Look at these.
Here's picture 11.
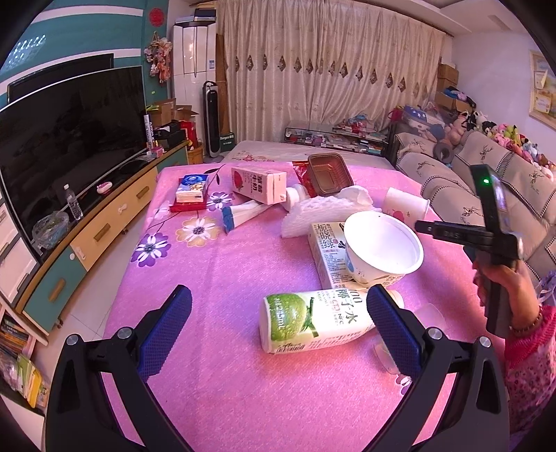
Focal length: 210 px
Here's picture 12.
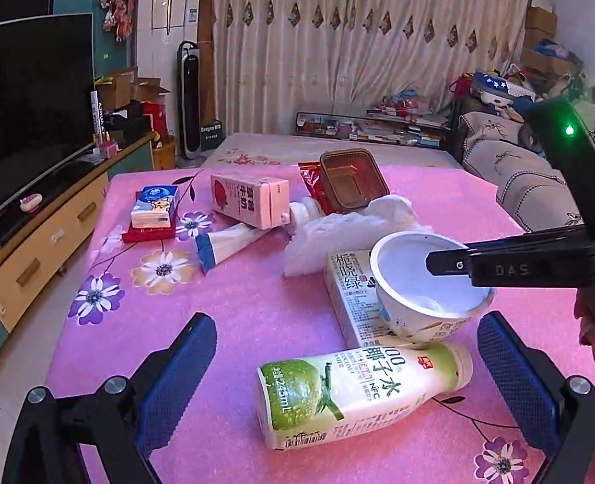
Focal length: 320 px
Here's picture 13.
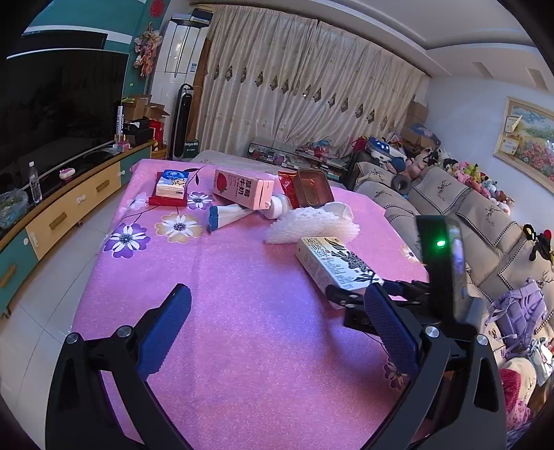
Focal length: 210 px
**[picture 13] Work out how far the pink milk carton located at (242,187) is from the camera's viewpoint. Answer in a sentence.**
It's roughly 34.9 cm from the lens.

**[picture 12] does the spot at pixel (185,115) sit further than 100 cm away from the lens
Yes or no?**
yes

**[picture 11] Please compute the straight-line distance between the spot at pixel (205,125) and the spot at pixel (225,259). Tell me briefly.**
242.6 cm or so.

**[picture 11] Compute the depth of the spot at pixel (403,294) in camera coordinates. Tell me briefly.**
Roughly 25.7 cm from the viewpoint.

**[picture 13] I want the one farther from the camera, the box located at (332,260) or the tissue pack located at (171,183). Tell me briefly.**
The tissue pack, I'd say.

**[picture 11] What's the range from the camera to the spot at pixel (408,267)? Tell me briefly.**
19.8 cm from the camera.

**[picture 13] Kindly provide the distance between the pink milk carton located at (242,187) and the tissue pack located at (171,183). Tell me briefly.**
Somewhere around 13.0 cm.

